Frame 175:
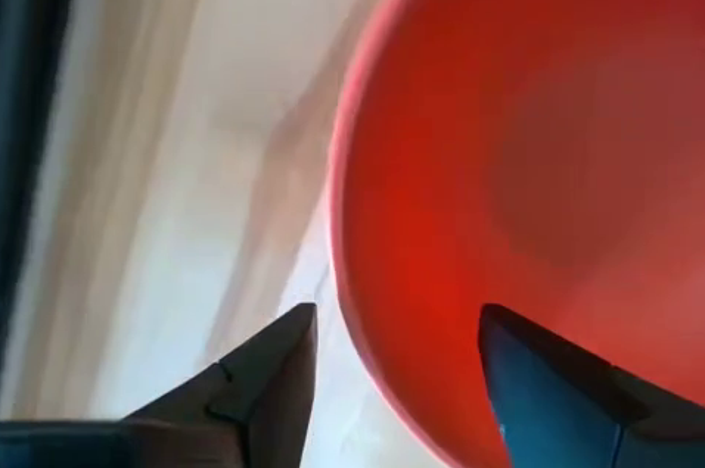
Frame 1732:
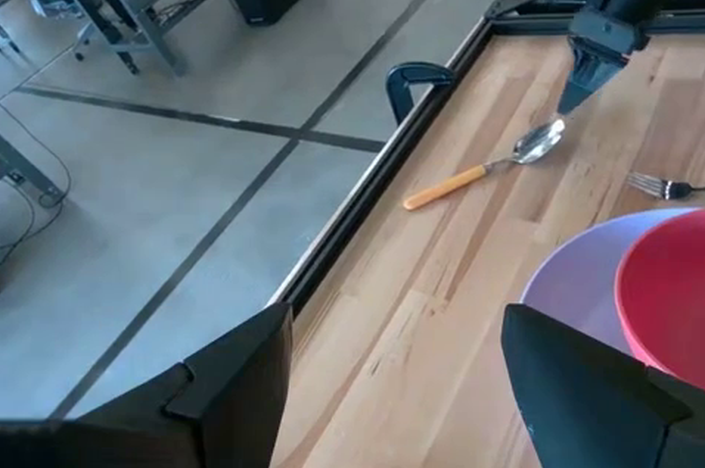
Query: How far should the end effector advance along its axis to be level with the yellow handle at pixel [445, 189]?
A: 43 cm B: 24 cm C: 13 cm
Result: A
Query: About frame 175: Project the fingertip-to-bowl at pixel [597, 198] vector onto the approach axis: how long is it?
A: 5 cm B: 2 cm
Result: A
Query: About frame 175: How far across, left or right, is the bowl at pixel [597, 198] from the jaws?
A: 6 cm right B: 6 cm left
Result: A
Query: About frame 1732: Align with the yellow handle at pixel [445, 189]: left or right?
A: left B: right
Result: B
